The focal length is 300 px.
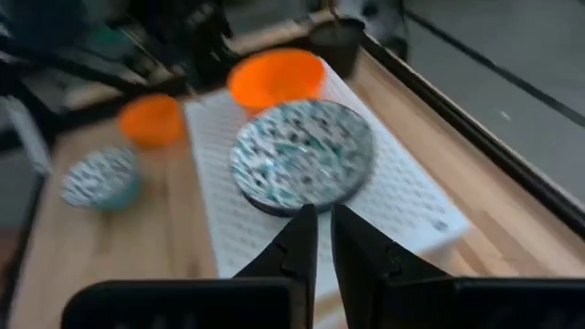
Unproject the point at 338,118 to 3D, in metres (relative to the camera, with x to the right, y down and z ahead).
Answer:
(0.037, -0.044, 0.273)

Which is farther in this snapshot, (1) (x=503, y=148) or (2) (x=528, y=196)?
(1) (x=503, y=148)

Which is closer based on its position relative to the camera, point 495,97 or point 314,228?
point 314,228

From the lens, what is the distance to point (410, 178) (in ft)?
0.96

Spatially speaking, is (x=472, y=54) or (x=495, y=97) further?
(x=472, y=54)

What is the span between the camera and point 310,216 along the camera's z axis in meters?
0.09

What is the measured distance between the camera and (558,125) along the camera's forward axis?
5.162ft

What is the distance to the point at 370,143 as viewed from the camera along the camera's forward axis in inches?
9.51

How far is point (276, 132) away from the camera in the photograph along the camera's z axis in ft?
0.95

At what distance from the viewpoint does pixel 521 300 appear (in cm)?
3.4

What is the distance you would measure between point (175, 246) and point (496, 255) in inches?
17.40

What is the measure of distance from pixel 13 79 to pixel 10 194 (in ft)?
0.74

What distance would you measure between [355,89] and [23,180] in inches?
27.87

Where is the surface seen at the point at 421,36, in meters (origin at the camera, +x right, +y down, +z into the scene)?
(0.991, -1.043, 2.350)

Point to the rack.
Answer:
(322,220)

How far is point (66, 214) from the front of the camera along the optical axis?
513 mm

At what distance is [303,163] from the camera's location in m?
0.27

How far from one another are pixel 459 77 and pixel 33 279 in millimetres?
2260
